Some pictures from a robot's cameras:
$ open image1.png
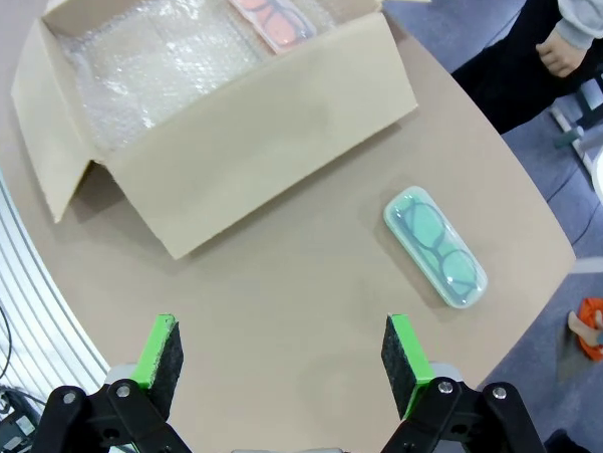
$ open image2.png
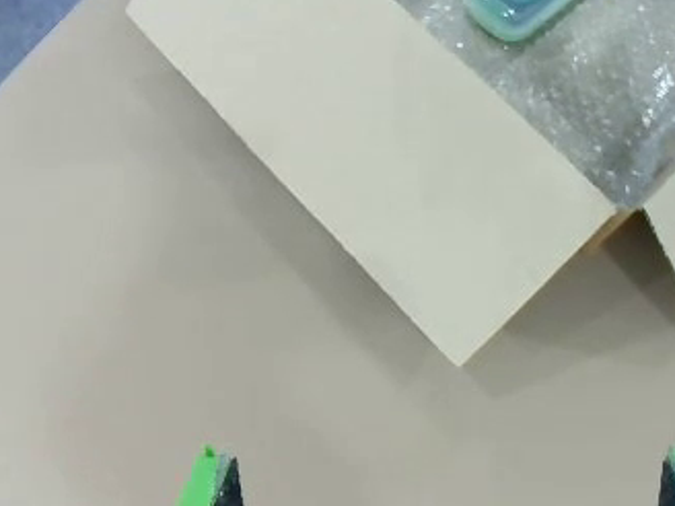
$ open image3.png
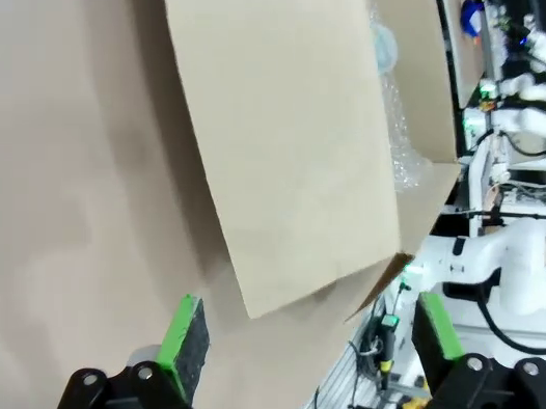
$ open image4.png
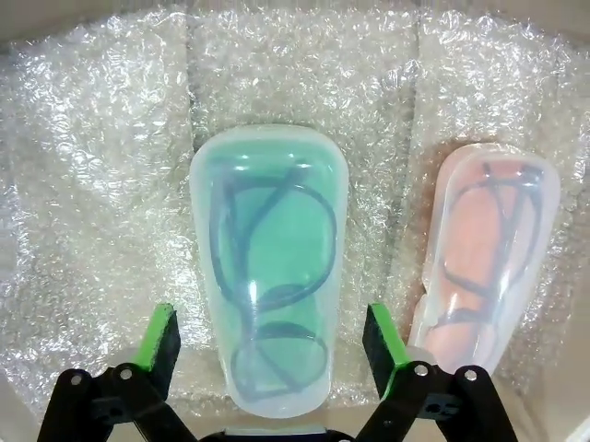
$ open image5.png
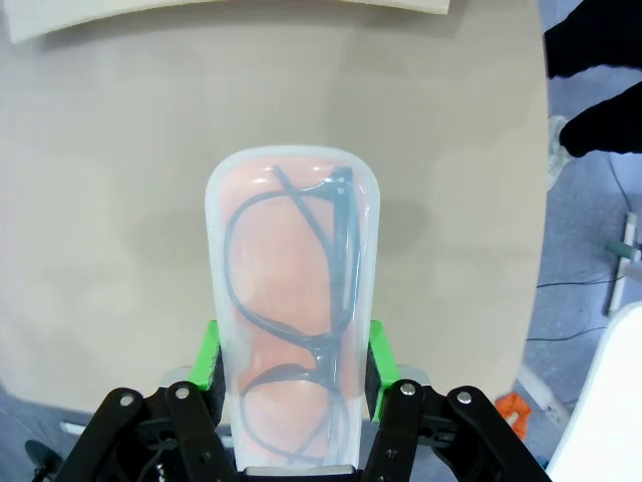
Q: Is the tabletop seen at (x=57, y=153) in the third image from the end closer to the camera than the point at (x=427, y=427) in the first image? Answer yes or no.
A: No
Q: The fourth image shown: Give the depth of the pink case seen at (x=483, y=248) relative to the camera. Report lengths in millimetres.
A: 137 millimeters
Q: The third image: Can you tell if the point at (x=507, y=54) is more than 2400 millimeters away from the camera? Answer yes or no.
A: Yes
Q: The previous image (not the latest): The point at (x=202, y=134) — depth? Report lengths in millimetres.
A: 131 millimeters
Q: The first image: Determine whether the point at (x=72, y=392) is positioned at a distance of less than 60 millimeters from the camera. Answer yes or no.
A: No
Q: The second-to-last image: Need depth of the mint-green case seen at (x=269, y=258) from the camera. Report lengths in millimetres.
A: 137 millimeters
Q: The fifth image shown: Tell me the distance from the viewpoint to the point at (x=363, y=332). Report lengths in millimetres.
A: 130 millimeters
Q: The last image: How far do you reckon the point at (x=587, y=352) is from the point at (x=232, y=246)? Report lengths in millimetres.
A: 1908 millimeters
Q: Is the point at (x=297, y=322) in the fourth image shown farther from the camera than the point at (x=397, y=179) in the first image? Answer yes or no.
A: No
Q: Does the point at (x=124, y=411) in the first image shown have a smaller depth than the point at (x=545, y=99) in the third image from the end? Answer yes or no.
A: Yes
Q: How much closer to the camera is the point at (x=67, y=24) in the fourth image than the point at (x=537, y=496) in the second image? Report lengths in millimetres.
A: 342 millimeters
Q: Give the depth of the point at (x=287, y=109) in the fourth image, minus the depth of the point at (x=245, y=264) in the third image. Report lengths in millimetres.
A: -104 millimeters
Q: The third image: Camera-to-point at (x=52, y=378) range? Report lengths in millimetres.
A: 168 millimeters
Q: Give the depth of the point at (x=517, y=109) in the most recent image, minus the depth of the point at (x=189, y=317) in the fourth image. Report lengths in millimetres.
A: 73 millimeters
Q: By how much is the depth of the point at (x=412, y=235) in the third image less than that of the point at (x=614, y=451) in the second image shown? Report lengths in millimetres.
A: 128 millimeters
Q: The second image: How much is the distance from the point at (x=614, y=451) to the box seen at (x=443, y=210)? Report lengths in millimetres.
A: 190 millimeters
